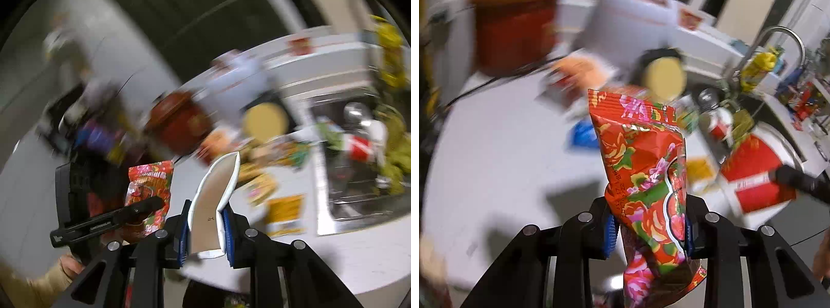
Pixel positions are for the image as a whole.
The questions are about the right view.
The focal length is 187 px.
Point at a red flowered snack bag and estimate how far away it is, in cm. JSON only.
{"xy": [648, 180], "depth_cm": 7.6}
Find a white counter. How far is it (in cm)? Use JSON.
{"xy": [496, 158], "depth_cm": 19.6}
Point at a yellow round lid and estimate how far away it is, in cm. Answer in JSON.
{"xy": [665, 78], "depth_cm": 34.6}
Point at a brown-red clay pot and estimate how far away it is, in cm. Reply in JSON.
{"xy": [518, 28], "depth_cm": 22.5}
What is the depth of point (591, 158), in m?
0.263
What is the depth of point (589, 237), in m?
0.065
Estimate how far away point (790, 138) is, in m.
0.691
